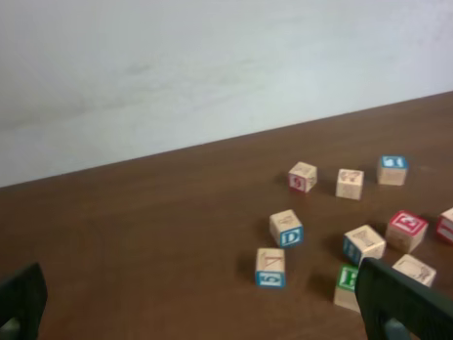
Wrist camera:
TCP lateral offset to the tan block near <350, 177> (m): right: 0.205
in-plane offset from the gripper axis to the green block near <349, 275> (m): right: 0.150, down: 0.171
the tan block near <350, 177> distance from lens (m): 0.439
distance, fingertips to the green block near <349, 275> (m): 0.284
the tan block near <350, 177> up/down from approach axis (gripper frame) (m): down: 0.136
